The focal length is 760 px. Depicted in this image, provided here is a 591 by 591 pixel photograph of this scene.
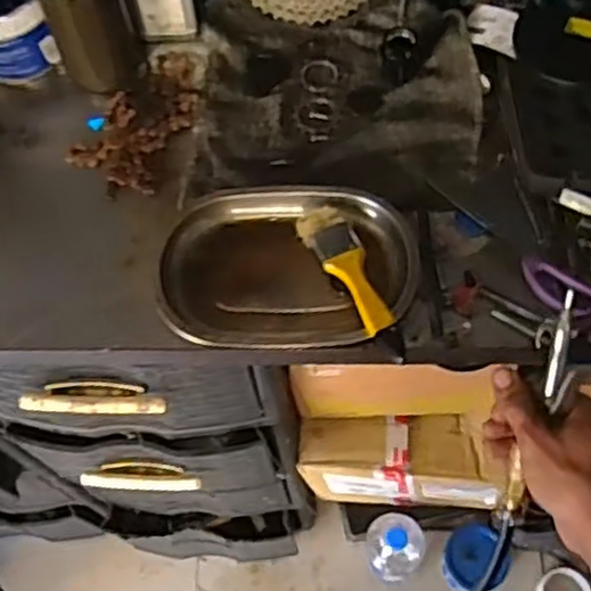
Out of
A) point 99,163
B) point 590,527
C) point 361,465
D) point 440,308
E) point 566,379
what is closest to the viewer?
point 590,527

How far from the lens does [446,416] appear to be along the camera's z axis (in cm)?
100.3

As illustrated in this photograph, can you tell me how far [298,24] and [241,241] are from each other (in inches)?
10.37

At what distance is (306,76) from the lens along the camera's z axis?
767 millimetres

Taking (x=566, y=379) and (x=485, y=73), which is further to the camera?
(x=485, y=73)

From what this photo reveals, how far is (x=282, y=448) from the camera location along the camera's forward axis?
37.31 inches

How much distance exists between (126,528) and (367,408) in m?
0.48

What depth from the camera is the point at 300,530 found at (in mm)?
1360

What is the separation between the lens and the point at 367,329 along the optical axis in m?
0.60

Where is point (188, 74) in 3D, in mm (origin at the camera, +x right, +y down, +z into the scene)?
(-109, -225, 771)

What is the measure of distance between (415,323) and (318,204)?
5.59 inches

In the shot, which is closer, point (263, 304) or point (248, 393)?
point (263, 304)

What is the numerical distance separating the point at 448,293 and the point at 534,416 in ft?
0.47

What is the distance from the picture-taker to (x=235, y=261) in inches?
26.98

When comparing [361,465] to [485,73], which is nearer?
[485,73]

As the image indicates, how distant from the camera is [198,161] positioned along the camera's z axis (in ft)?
2.39

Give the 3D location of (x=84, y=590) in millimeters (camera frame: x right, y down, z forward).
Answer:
(-367, 514, 1359)

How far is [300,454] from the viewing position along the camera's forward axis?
1.01 metres

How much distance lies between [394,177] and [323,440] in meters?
0.44

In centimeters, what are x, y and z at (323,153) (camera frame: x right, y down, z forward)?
(2.7, -13.7, 72.8)

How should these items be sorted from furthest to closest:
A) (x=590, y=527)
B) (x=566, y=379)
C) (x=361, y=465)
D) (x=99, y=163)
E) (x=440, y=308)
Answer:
1. (x=361, y=465)
2. (x=99, y=163)
3. (x=440, y=308)
4. (x=566, y=379)
5. (x=590, y=527)

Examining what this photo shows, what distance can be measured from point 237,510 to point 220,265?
1.966ft

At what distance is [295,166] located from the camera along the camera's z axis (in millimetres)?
722
